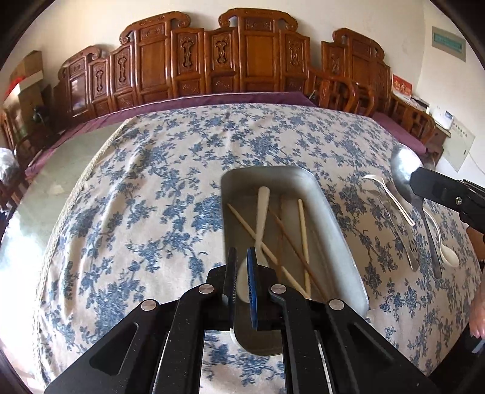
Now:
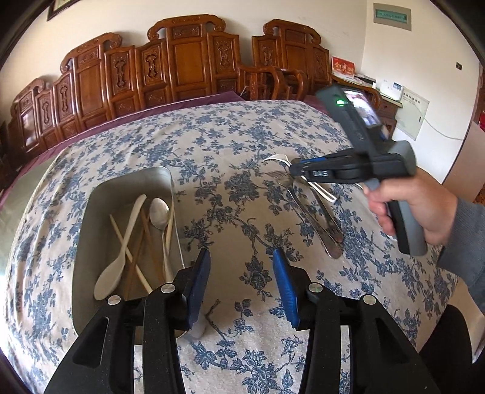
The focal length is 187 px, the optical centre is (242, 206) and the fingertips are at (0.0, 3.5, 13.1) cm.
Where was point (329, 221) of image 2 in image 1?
[410, 241]
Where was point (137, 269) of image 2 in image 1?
[284, 270]
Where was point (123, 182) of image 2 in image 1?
[252, 174]
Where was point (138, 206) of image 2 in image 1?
[264, 201]
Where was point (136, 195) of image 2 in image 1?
[256, 187]
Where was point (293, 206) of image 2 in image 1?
[389, 224]
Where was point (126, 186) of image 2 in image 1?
[254, 179]
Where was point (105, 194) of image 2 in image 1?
[232, 182]
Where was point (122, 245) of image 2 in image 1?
[256, 240]
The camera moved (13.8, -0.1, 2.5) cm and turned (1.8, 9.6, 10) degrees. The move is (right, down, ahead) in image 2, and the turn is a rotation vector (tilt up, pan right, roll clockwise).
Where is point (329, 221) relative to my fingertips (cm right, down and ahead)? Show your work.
Match in image 1: (410, 241)
Lens distortion: too large to triangulate
Estimated depth ~ 24.0 cm
Right of the camera ~ 12.2 cm
Down from the camera ~ 2.1 cm
Offset = (right, down, depth) - fingertips = (12.2, 2.1, 24.0) - (0.0, 3.5, 13.1) = (12.2, -1.4, 10.9) cm
Would the fingertips close on that exact spot? no
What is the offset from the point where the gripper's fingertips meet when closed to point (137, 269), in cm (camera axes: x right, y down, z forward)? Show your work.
Match in image 1: (284, 270)
Lens distortion: too large to triangulate
Estimated depth ~ 17.8 cm
Right of the camera ~ -11.8 cm
Down from the camera ~ 7.1 cm
Offset = (right, down, depth) - fingertips = (-11.8, 7.1, 17.8) - (0.0, 3.5, 13.1) = (-11.8, 3.6, 4.7) cm
Would the fingertips close on that exact spot? no
